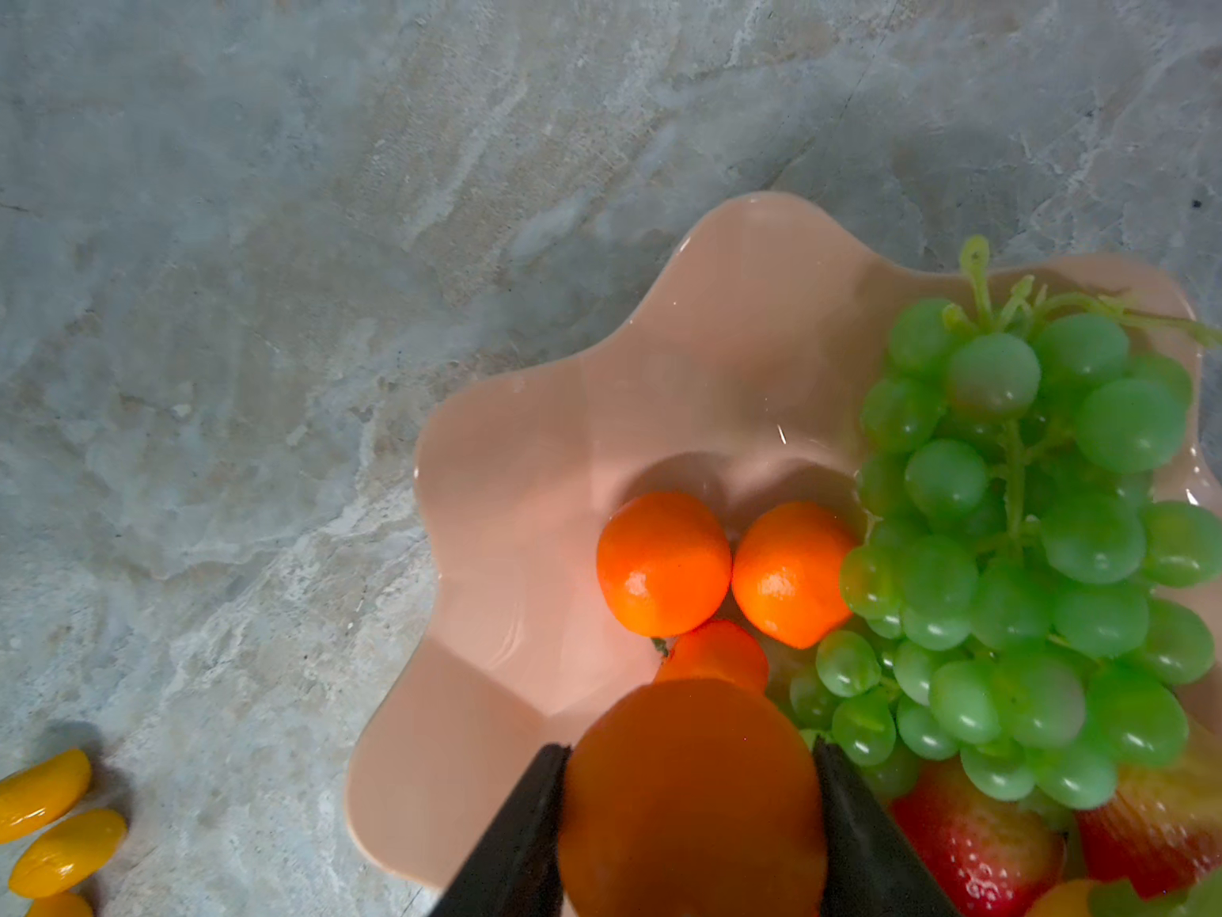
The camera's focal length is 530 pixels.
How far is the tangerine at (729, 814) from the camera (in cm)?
8.0
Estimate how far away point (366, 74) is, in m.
0.22
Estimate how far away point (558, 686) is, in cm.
17.4
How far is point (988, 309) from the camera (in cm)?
12.1
